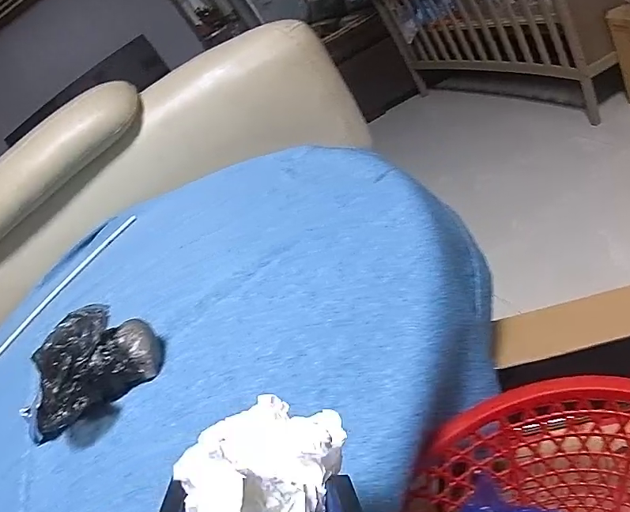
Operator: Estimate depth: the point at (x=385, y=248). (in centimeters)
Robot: The point at (x=385, y=248) has a depth from the camera of 34.9 cm.
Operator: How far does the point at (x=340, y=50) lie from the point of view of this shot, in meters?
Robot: Looking through the camera, the point at (x=340, y=50) is about 2.495 m away.
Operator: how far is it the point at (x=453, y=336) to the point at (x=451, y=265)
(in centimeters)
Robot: The 3D distance between the point at (x=453, y=336) and the point at (x=451, y=265) comes to 6.5 cm.
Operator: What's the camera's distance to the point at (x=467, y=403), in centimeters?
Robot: From the lens, the point at (x=467, y=403) is about 27.8 cm away.
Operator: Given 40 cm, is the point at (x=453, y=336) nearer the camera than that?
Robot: yes
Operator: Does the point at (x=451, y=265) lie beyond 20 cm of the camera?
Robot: yes
